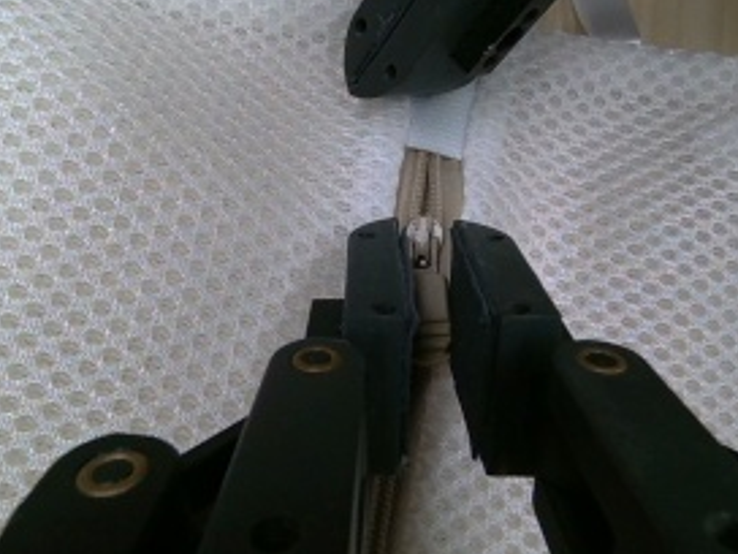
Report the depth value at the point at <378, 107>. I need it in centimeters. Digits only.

12.3

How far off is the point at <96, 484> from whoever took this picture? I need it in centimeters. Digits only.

5.3

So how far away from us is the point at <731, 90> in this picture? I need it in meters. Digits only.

0.128

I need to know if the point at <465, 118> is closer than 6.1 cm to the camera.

No.

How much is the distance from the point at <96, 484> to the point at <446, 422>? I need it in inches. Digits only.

2.3

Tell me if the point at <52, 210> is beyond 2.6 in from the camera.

Yes.

